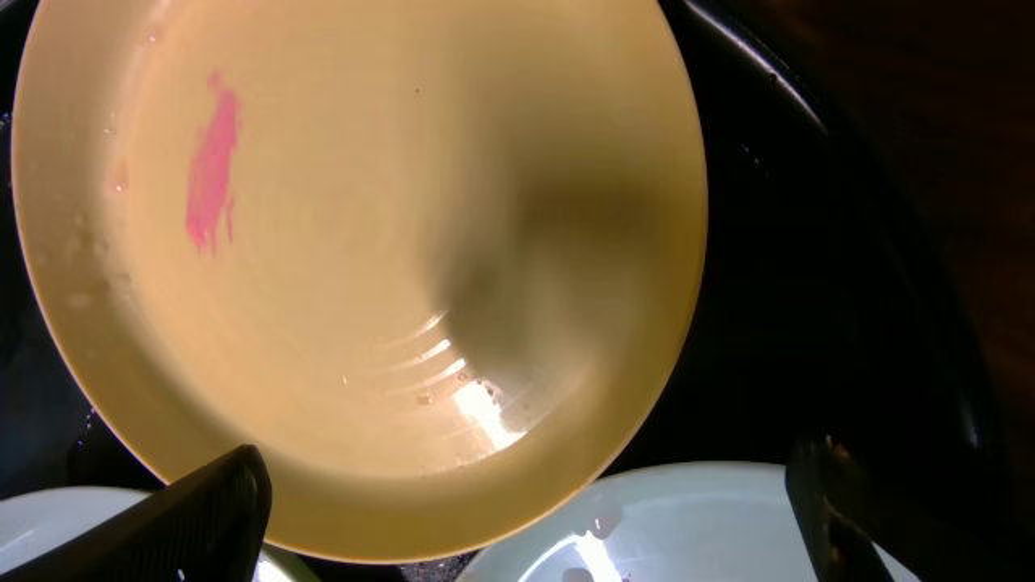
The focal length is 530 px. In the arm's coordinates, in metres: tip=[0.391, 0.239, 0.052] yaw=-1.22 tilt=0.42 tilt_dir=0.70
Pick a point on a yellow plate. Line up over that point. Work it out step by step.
Yellow plate: at (361, 194)
Going straight down, the gripper lands at: (539, 412)
Offset right in the picture ≈ -0.051 m
Offset up in the picture ≈ 0.059 m
Picture right, in the arm's axes = (cos(yaw), sin(yaw)) = (cos(-1.22), sin(-1.22)) = (0.344, -0.939)
Picture up, in the arm's axes = (-sin(yaw), cos(yaw)) = (0.939, 0.344)
Move = offset right × picture right + offset up × picture up = -0.051 × (0.344, -0.939) + 0.059 × (0.939, 0.344) = (0.038, 0.068) m
New position = tip + move = (0.391, 0.239) + (0.038, 0.068) = (0.429, 0.307) m
Length of the move = √(0.038² + 0.068²) = 0.078 m
Lined up before the move (within 0.02 m)? 0.078 ≥ 0.02, so no
